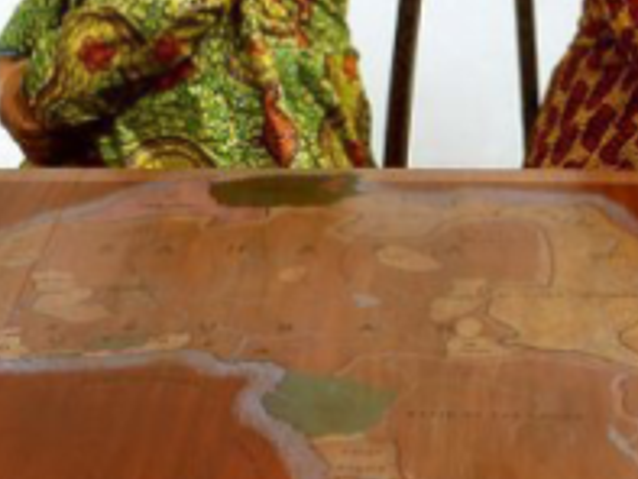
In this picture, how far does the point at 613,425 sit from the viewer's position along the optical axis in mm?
1296

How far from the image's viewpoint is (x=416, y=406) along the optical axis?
4.35ft

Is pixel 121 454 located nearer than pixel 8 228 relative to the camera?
Yes

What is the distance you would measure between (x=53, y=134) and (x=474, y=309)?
77 centimetres

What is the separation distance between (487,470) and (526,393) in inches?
4.5

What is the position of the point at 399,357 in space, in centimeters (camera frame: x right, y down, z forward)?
(7, 10, 139)

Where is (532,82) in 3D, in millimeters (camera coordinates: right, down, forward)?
(323, -237, 2336)

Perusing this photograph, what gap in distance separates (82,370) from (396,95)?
3.28 feet

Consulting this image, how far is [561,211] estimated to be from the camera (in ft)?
5.35

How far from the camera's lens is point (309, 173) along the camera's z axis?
175 centimetres

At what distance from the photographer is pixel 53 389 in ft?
4.53

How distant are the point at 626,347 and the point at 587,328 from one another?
0.04 meters

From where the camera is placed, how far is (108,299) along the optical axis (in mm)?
1511

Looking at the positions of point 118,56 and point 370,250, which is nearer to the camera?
point 370,250

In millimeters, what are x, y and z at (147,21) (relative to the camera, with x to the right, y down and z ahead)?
(-204, -261, 1868)

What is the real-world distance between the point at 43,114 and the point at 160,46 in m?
0.20

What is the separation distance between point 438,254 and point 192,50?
530mm

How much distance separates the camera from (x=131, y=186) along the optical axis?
1742 millimetres

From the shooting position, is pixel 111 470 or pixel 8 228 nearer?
pixel 111 470

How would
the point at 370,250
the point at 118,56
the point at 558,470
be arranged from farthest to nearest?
the point at 118,56, the point at 370,250, the point at 558,470

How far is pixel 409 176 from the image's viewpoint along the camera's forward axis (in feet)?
5.69

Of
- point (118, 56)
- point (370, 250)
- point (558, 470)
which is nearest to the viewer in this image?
point (558, 470)

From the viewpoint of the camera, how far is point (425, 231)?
1606 mm
